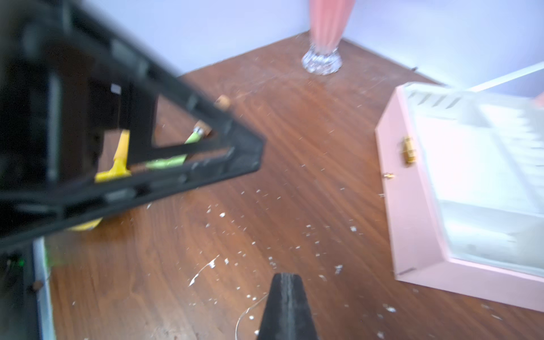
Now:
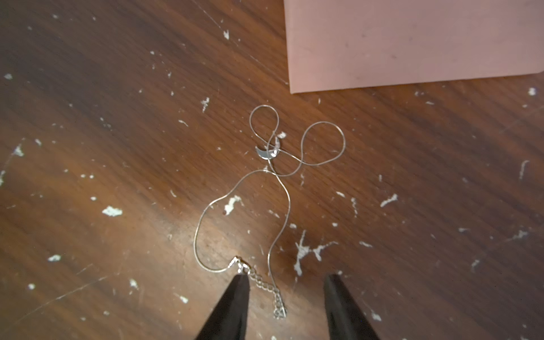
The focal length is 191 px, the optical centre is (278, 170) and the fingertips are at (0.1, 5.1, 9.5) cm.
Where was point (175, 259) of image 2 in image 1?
out of view
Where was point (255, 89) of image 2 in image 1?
[371, 268]
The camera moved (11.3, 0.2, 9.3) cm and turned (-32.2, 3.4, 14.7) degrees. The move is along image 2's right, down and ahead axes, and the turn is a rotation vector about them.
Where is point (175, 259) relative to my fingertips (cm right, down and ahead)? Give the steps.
Match in image 1: out of view, so can't triangulate
Depth ~ 13.0 cm
Right of the camera ~ -7.1 cm
Down from the camera ~ 5.6 cm
Offset = (right, down, depth) - fingertips = (-7.1, 5.6, 13.0) - (0.1, 5.1, 9.5) = (-7.2, 0.5, 3.5) cm
If I closed now, would that point be between the fingertips? no
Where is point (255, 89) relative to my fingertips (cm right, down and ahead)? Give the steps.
Match in image 1: (371, 268)
Lens distortion: small
Corrected for the turn = (371, 268) rotated by (32.2, -3.4, -14.7) degrees = (357, 131)
Shift in x = 357 - 255 = 102 px
Pixels from centre = 357 - 278 = 79 px
Depth = (focal length * move right - pixels from centre * move ahead) / shift = (191 * 11.3 - 79 * 9.3) / 102 = (2158.3 - 734.7) / 102 = 1423.6 / 102 = 14.0 cm
Right of the camera ~ -1.7 cm
Down from the camera ~ -5.6 cm
Offset = (right, down, depth) - fingertips = (-1.7, -5.6, 14.0) - (0.1, 5.1, 9.5) = (-1.8, -10.7, 4.5) cm
If I closed now, would that point be between the fingertips? no
